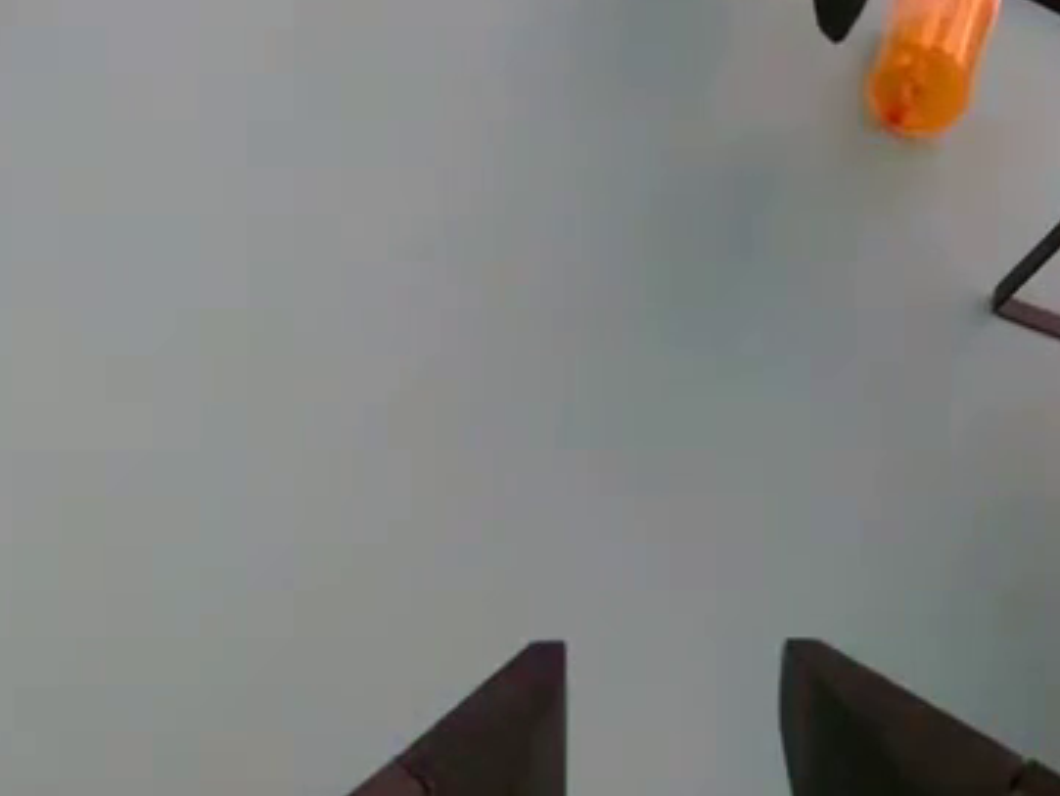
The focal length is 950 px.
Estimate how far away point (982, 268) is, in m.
0.371
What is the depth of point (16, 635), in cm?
22.6
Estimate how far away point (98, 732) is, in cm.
22.1
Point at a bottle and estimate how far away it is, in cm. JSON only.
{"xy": [944, 63], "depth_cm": 37.1}
